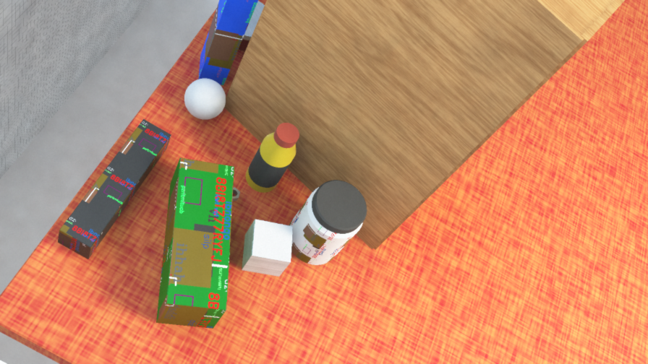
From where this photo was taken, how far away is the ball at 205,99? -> Its depth is about 101.0 cm.
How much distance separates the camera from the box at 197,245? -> Approximately 88.4 cm.
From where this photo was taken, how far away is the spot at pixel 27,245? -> 176.9 cm or so.
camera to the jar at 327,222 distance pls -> Somewhere near 91.1 cm.
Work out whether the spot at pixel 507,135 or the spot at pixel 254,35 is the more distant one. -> The spot at pixel 507,135 is the more distant one.
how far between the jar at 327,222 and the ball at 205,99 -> My estimate is 25.0 cm.
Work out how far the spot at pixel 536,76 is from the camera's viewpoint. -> The spot at pixel 536,76 sits about 71.5 cm away.
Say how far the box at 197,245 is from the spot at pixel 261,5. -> Around 43.7 cm.
